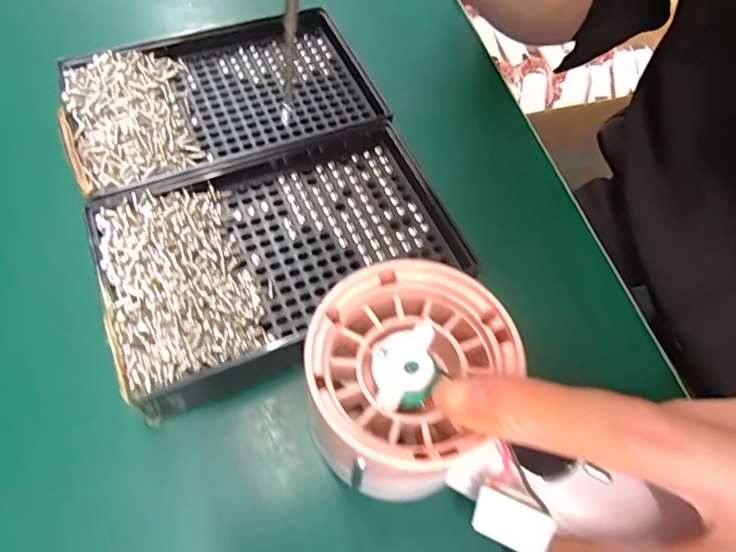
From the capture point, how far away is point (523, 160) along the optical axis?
12.37 inches

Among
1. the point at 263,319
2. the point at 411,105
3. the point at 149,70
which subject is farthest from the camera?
the point at 411,105

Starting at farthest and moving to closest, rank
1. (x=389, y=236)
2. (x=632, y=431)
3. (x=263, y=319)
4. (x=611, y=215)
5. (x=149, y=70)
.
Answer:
1. (x=611, y=215)
2. (x=149, y=70)
3. (x=389, y=236)
4. (x=263, y=319)
5. (x=632, y=431)

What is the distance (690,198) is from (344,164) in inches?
7.76

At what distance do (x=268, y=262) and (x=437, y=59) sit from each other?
0.538 ft

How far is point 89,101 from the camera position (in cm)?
23.5

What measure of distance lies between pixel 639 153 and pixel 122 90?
29.0 cm

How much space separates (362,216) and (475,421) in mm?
115

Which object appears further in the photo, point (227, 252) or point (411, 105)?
point (411, 105)

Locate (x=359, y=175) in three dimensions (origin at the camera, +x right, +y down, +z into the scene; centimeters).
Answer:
(-0.4, -4.5, 23.9)

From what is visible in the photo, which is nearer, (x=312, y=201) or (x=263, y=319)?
(x=263, y=319)

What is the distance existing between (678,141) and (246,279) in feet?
0.822

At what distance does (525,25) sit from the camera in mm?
285

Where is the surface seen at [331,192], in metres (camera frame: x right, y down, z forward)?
(-0.016, -0.037, 0.232)

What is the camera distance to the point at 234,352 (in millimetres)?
188

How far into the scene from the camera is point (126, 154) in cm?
22.4

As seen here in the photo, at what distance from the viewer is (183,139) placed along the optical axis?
23.9cm

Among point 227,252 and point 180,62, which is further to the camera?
point 180,62

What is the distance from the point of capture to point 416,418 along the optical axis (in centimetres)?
14.9

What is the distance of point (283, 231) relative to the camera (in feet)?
0.723

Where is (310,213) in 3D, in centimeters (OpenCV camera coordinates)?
(-2.5, -2.7, 22.5)

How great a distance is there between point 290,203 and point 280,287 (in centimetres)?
4.1

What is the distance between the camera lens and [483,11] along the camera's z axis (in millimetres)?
266
